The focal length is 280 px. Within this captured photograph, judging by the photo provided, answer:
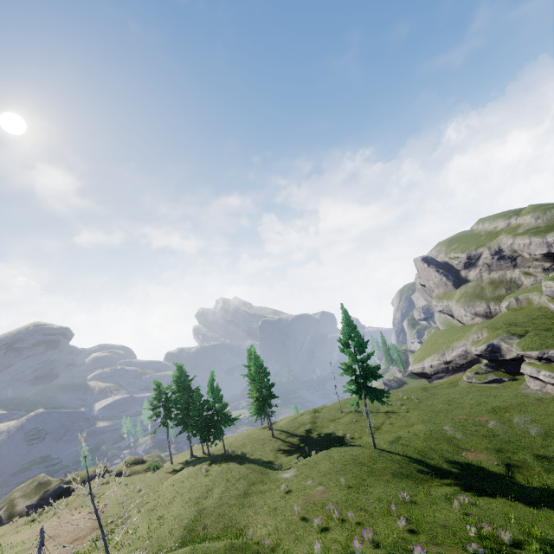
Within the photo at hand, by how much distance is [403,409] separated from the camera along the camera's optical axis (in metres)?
39.3

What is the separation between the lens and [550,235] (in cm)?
5325

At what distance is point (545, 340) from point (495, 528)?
29872mm

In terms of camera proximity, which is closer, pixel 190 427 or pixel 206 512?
pixel 206 512

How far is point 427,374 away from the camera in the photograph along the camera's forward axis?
2201 inches

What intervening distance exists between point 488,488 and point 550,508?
11.8 ft

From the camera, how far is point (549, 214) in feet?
190

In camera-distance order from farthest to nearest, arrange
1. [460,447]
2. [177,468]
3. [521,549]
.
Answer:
[177,468] → [460,447] → [521,549]

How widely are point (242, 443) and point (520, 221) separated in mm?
74430

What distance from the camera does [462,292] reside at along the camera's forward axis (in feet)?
219

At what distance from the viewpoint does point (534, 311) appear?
46094 mm

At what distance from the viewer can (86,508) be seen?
33.5 metres

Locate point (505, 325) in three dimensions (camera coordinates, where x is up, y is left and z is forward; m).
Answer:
(-8.05, -38.21, 46.41)

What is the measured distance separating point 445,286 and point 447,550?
224 feet

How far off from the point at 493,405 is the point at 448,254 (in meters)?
50.2

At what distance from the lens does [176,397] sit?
136ft

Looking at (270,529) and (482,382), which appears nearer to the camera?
(270,529)

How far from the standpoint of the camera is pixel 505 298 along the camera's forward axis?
52719 millimetres

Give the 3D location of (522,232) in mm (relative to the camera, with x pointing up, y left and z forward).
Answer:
(9581, -52741, 59531)

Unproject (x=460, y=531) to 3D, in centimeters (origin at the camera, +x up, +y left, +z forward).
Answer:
(-1514, -1093, 1645)

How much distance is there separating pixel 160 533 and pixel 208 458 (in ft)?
44.2

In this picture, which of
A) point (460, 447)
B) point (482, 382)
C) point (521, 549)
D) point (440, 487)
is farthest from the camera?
point (482, 382)

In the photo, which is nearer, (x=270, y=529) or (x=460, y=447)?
(x=270, y=529)
